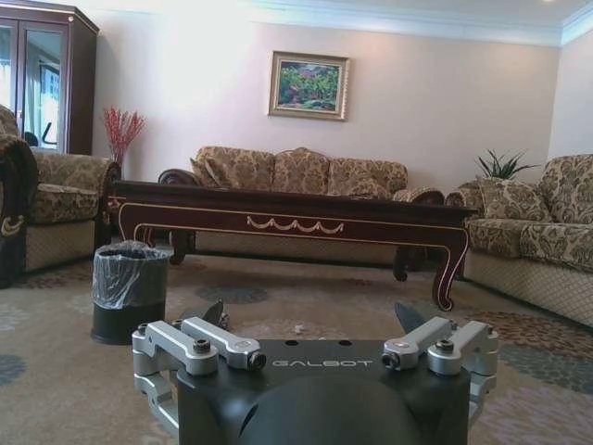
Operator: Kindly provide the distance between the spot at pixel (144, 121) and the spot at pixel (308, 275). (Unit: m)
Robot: 2.51 m
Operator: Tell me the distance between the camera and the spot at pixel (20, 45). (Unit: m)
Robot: 3.24 m
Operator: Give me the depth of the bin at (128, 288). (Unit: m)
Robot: 1.07 m
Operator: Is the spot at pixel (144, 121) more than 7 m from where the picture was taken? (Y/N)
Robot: N
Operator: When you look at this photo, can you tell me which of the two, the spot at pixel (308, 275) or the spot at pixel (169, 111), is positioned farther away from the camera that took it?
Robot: the spot at pixel (169, 111)
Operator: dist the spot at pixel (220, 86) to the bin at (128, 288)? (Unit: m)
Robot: 3.10 m
